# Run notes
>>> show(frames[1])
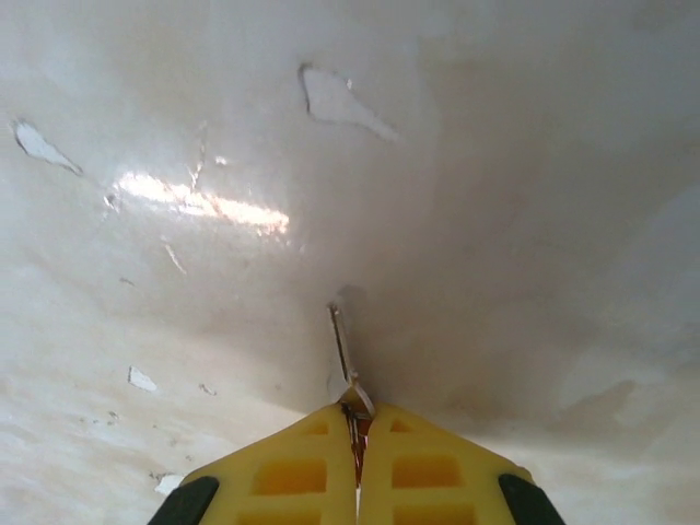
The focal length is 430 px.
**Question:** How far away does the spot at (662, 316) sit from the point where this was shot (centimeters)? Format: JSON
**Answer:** {"result_cm": 7.2}

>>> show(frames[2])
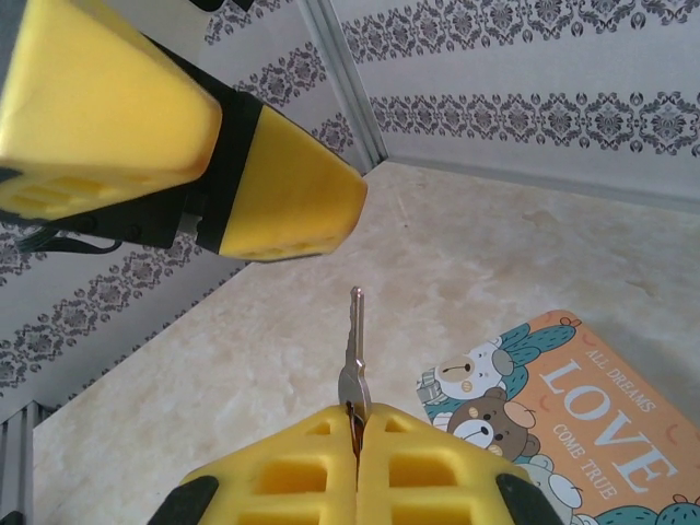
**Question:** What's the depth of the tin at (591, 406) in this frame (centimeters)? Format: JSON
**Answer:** {"result_cm": 25.9}

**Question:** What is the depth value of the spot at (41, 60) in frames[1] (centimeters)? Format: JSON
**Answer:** {"result_cm": 6.5}

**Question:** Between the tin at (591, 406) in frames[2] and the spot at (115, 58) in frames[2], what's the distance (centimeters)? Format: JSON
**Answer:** {"result_cm": 28.9}

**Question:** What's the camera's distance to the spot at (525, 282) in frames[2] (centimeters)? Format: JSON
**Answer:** {"result_cm": 45.1}

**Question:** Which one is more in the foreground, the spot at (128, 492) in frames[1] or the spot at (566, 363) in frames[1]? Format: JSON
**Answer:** {"result": "spot at (566, 363) in frames[1]"}

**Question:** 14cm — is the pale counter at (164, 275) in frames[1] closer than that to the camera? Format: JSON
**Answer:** {"result": true}

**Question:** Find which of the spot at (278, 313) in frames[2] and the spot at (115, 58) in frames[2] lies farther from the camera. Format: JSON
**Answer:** {"result": "spot at (278, 313) in frames[2]"}

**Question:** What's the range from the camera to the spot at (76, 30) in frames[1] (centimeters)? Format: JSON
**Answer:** {"result_cm": 6.2}

